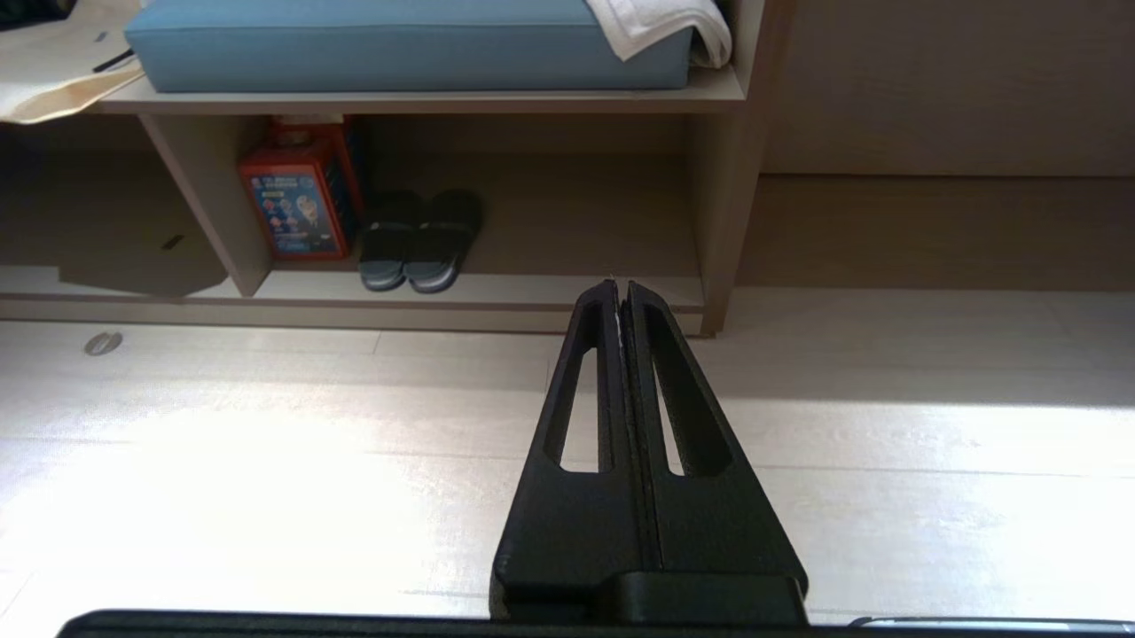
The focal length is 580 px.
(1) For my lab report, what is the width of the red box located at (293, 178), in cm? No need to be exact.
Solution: 16 centimetres.
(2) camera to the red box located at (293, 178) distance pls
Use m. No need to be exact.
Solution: 0.95 metres.
